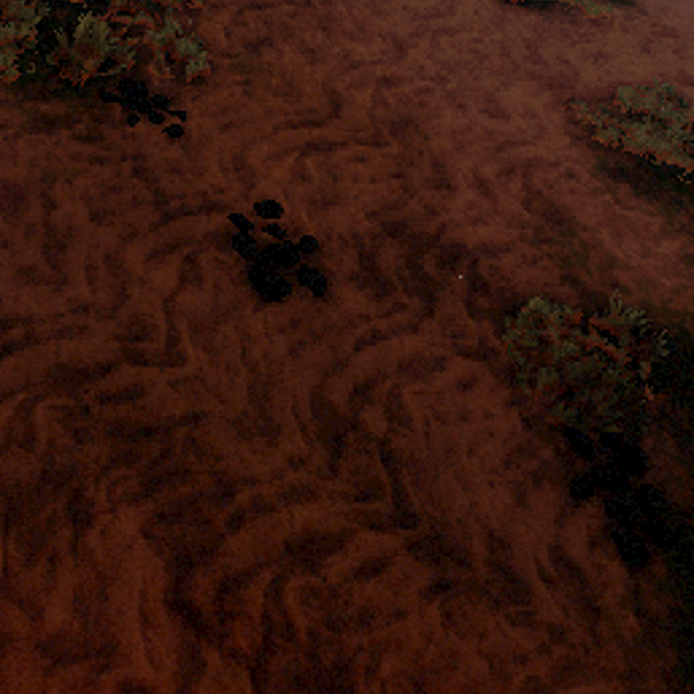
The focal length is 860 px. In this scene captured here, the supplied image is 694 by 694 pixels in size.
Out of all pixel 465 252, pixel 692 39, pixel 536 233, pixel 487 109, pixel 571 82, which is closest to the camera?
pixel 465 252

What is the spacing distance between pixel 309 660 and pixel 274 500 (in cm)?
73

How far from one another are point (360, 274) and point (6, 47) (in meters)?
2.91

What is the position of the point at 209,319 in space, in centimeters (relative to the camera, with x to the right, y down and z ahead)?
(-78, -17, 480)

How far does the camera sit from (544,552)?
4602mm

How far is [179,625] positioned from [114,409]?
1.10 meters

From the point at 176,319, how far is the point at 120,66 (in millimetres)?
2214

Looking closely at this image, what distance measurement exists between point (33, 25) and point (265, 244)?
246cm

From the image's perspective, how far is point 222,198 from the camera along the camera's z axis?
17.9ft

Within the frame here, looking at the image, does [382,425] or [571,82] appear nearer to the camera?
[382,425]

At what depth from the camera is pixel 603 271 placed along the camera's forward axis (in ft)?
21.1

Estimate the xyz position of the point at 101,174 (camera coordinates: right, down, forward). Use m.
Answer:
(-1.53, -1.08, 5.16)

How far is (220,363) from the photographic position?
4617mm

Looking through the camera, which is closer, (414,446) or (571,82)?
(414,446)

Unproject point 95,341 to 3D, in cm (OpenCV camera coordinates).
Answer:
(-130, -4, 441)

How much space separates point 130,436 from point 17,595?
0.91 meters

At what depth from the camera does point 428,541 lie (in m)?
4.40

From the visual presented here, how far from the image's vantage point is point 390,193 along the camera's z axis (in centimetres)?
612

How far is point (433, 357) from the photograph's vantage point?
17.2 feet

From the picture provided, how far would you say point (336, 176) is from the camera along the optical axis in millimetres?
6044

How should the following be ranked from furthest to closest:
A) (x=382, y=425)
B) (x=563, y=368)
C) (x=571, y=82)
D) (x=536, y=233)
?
(x=571, y=82) → (x=536, y=233) → (x=563, y=368) → (x=382, y=425)

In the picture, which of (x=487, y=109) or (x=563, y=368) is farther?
(x=487, y=109)

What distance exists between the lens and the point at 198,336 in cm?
470
